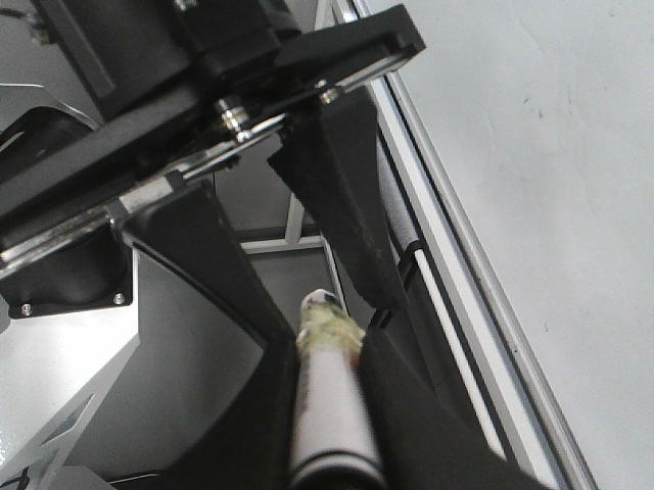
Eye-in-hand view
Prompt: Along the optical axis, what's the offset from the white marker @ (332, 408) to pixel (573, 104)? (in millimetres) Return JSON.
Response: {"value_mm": 216}

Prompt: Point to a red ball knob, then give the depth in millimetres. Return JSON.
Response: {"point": null, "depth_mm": null}

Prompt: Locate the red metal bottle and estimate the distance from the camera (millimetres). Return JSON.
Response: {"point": null, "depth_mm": null}

